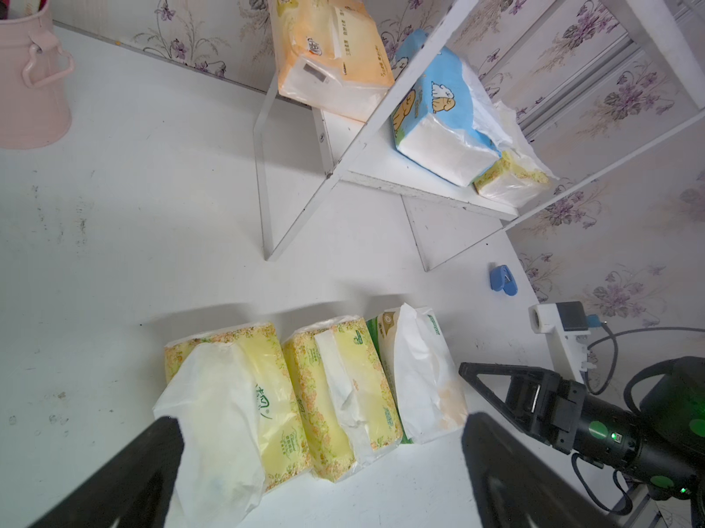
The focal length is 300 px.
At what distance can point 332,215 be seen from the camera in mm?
452

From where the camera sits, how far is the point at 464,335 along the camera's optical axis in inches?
20.07

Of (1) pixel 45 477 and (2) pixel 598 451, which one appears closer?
(1) pixel 45 477

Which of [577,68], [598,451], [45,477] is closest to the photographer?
[45,477]

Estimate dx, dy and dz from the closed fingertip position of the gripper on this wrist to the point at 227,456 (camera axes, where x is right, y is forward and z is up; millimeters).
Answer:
(-84, 116, -83)

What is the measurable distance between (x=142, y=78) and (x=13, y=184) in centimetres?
20.1

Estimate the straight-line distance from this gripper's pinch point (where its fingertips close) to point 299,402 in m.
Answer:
0.204

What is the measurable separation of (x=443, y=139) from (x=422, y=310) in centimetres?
20.5

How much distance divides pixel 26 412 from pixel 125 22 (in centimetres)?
44.2

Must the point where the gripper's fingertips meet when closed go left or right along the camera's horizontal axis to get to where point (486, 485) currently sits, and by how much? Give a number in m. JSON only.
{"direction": "right", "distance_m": 0.046}

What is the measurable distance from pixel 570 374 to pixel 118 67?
0.629 m

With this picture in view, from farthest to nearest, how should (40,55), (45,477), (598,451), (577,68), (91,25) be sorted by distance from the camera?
(577,68) > (91,25) > (598,451) > (40,55) > (45,477)

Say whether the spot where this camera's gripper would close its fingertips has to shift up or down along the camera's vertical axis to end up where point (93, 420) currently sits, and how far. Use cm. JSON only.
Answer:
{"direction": "down", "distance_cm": 6.4}

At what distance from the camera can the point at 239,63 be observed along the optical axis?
0.457 metres

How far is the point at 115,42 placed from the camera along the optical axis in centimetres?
37.3

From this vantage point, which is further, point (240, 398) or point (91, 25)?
point (91, 25)

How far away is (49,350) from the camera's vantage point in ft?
0.695

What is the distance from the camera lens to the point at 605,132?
69.5 cm

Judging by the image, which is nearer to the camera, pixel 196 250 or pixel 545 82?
pixel 196 250

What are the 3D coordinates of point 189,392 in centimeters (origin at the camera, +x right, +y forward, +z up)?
(-12.3, 21.3, -9.0)

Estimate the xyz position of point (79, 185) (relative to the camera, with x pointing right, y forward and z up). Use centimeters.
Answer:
(-27.1, 26.9, 7.4)

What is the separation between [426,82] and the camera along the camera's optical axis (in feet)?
0.947

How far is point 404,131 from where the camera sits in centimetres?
28.6

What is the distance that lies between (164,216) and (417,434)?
1.133 feet

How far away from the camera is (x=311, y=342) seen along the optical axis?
0.979 feet

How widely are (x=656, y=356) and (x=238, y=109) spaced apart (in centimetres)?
86.9

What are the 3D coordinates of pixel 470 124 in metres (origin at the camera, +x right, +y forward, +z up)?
(0.107, 0.284, 0.121)
